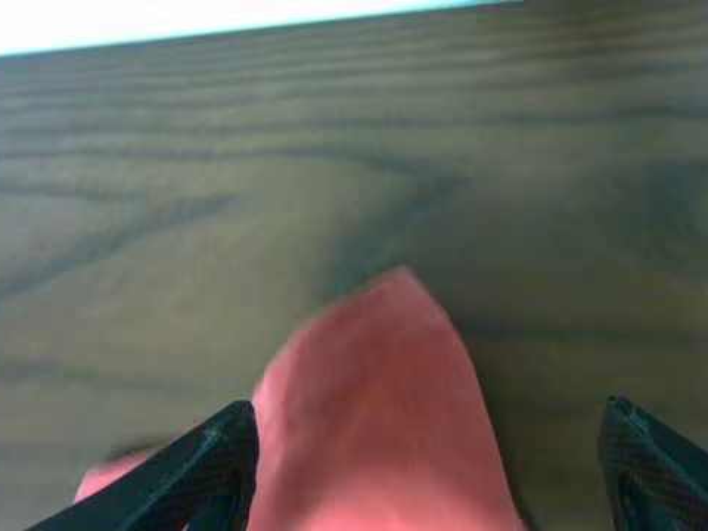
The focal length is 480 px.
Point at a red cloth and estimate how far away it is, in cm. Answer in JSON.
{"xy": [381, 462], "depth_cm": 12.5}
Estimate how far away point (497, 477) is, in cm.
12.4
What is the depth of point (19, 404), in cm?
14.7
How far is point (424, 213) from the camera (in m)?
0.148
